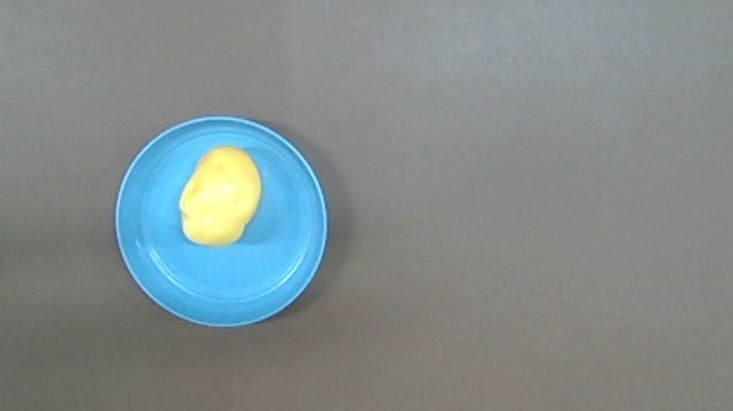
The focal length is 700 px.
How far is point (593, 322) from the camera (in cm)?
67.9
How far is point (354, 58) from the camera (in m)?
0.656
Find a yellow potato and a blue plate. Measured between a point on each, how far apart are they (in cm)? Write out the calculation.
Yellow potato: at (221, 194), depth ~ 60.6 cm
Blue plate: at (238, 284), depth ~ 66.8 cm
Difference across the image ~ 8.8 cm
Depth difference = 66.8 - 60.6 = 6.2 cm
Straight-line distance = sqrt(difference across the image**2 + depth difference**2) = sqrt(8.8**2 + 6.2**2) = 10.8 cm
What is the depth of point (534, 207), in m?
0.668
